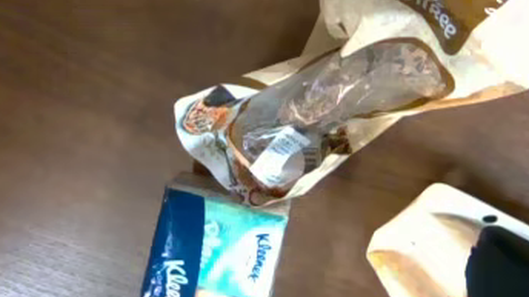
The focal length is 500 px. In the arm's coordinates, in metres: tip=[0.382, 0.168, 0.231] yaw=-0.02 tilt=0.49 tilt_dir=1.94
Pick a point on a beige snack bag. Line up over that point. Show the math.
Beige snack bag: pixel (443, 33)
Where the gripper would land: (291, 140)
Offset right in the image ≈ 0.084 m
Offset up in the image ≈ 0.063 m
Image right, in the arm's axes = (cos(yaw), sin(yaw)) = (cos(-0.02), sin(-0.02)) = (1.000, -0.020)
Image up, in the arm's axes = (-sin(yaw), cos(yaw)) = (0.020, 1.000)
Move = offset right × image right + offset up × image up = 0.084 × (1.000, -0.020) + 0.063 × (0.020, 1.000) = (0.085, 0.061) m
Target = tip + move = (0.382, 0.168) + (0.085, 0.061) = (0.467, 0.229) m
Distance to move = √(0.085² + 0.061²) = 0.105 m
Lined up to begin with (within 0.02 m)? 0.105 ≥ 0.02, so no
